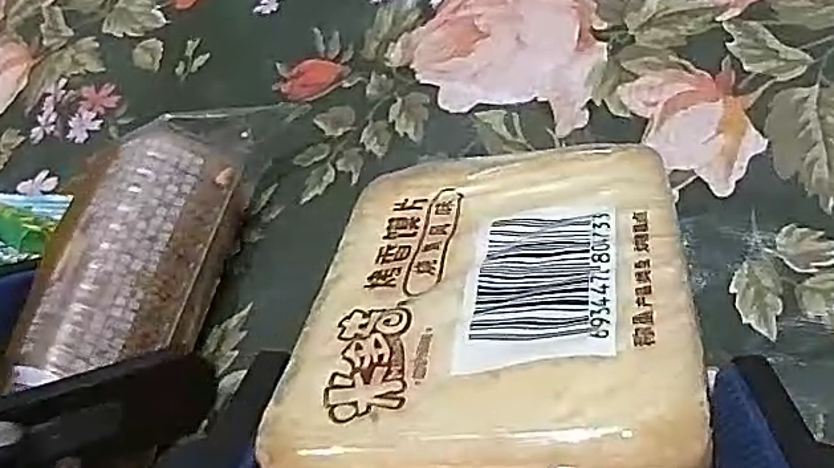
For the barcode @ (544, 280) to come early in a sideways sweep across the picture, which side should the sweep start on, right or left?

right

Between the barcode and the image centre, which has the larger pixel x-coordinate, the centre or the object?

the object

